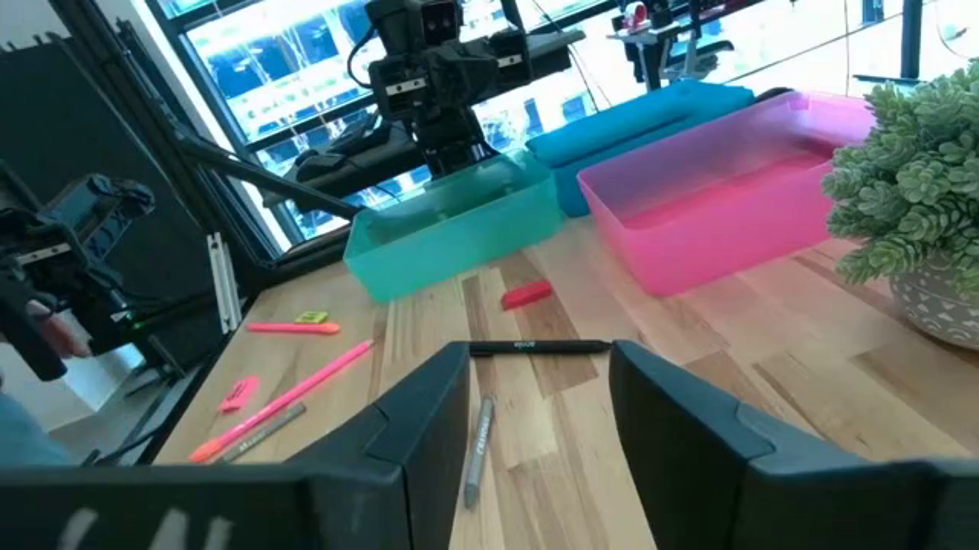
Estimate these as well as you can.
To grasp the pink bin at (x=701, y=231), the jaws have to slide right.
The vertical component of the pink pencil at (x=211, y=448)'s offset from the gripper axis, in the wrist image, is 0.238 m down.
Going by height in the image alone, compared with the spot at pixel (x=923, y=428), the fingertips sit higher.
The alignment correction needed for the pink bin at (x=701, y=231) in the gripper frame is 0.142 m right and 0.045 m down.
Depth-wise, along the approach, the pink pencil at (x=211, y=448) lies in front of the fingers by 0.255 m.
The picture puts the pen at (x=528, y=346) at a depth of 0.402 m.
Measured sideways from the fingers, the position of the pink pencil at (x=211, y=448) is 0.264 m left.
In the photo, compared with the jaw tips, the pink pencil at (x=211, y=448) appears lower.
